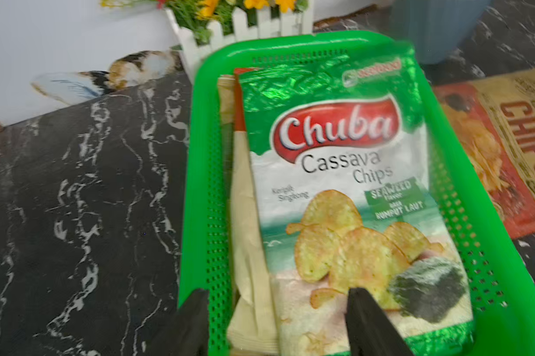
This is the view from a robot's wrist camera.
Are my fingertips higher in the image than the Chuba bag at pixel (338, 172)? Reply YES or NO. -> NO.
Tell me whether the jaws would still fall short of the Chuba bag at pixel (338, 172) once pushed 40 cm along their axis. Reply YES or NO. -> NO.
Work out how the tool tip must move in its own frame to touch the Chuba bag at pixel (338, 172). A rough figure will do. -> Right by 6 cm, down by 7 cm, forward by 18 cm.
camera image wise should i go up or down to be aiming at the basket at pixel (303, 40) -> Up.
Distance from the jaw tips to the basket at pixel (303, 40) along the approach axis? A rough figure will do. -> 33 cm.
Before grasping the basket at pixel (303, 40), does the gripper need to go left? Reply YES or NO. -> NO.
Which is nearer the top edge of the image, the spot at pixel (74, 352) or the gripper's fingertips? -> The gripper's fingertips.
